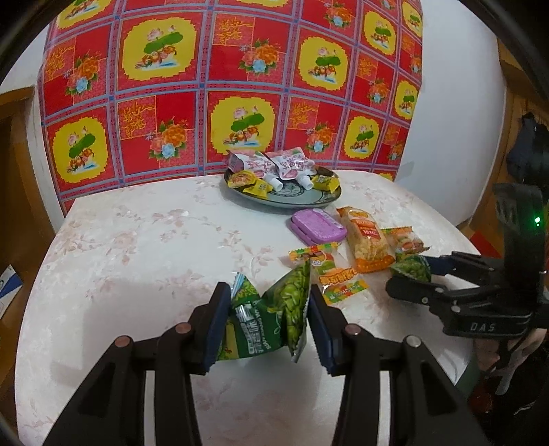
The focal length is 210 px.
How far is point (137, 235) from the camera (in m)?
0.197
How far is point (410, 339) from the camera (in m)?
0.062
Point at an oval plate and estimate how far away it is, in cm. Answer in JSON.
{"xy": [292, 197], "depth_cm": 28.7}
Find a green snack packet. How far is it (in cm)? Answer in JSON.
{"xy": [414, 267], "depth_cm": 13.9}
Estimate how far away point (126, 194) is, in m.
0.264
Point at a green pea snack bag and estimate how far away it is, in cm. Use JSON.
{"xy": [271, 321], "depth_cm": 9.5}
